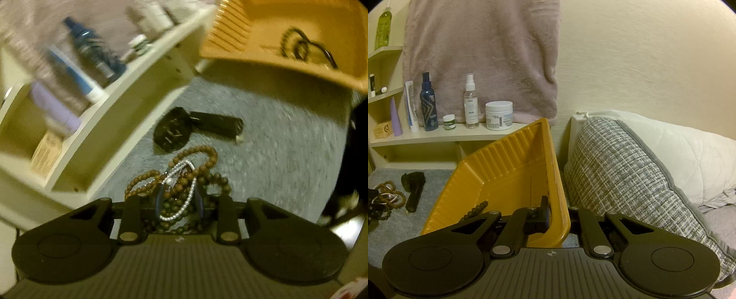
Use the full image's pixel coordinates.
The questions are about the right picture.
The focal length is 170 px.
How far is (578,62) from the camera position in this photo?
41.1 cm

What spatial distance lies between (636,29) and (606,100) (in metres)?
0.264

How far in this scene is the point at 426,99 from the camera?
1.047 ft

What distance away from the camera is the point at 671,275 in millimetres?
36

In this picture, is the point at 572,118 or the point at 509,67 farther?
the point at 572,118

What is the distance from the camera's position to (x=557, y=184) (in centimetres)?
13.1

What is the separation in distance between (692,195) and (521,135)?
1.714 feet

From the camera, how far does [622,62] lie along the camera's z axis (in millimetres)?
418

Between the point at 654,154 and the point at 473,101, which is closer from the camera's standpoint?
the point at 654,154

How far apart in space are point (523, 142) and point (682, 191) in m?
0.288

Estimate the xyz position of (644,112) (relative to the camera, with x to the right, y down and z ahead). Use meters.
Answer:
(0.311, -0.158, 0.503)

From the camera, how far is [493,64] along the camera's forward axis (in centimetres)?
34.5

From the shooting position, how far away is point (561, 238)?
84mm

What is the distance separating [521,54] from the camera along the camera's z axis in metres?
0.336

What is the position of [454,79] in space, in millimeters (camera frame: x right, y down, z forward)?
(-240, -197, 344)

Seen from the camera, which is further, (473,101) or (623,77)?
(623,77)

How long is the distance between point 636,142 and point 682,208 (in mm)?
132
